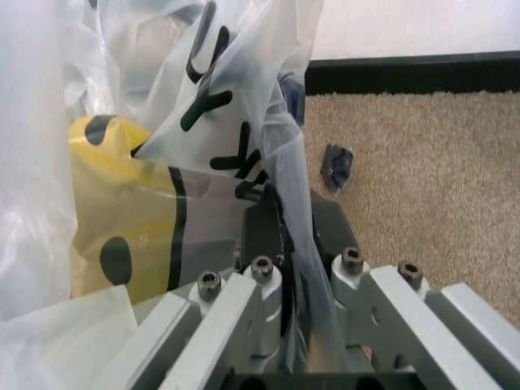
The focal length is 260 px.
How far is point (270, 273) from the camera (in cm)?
8.7
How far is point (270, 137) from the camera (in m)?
0.115
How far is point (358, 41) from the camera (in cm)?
36.5
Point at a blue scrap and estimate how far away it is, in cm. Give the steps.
Location: (335, 167)
Edge pixels: (321, 165), (350, 172)
Apparent size = √((350 - 321)² + (172 - 165)²) = 30 px
Actual size ≈ 4.3 cm
Distance from the camera = focal length × actual size / apparent size = 260 × 4.3 / 30 = 37.3 cm
